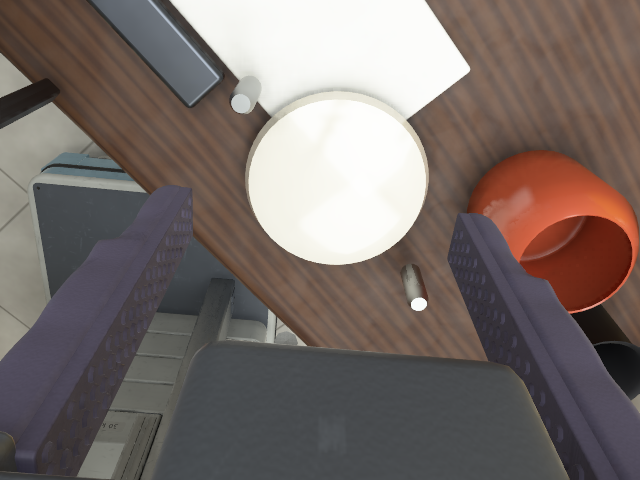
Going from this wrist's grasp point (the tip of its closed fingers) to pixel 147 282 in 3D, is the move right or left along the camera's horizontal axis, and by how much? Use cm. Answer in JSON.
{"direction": "left", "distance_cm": 4.1}

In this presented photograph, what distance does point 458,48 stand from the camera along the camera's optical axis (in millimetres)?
513

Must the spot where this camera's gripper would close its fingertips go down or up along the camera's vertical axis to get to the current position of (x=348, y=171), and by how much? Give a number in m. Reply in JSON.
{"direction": "up", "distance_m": 0.063}

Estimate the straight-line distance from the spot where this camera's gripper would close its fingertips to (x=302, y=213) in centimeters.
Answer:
38.8

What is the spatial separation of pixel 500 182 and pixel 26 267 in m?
1.404

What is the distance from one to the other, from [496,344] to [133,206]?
1144mm

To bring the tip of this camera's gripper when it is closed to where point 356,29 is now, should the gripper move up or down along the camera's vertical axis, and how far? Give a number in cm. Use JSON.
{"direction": "up", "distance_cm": 19.0}

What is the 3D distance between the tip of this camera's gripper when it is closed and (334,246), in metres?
0.405

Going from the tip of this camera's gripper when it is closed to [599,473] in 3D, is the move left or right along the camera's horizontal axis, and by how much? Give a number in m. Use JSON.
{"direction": "right", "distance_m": 0.041}

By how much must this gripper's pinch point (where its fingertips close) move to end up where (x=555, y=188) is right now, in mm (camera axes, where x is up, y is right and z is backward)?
(40, 205, -302)

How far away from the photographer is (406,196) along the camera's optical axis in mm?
545

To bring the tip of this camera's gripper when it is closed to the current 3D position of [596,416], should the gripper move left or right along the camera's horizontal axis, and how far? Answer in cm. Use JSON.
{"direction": "right", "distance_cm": 4.5}

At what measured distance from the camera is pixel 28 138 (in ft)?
4.372

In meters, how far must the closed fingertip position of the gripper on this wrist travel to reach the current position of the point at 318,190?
0.377

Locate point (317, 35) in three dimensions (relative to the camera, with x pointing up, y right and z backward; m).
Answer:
(0.190, -0.002, -0.501)

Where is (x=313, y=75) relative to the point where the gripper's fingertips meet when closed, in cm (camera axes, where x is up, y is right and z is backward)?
(15.3, -0.7, -34.9)

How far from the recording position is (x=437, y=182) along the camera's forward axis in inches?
22.69

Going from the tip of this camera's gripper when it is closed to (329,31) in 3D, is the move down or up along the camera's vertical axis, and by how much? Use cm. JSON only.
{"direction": "up", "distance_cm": 18.8}

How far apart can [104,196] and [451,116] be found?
0.862 m

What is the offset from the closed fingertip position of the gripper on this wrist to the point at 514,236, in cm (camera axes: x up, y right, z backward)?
(-0.2, 17.1, -30.8)
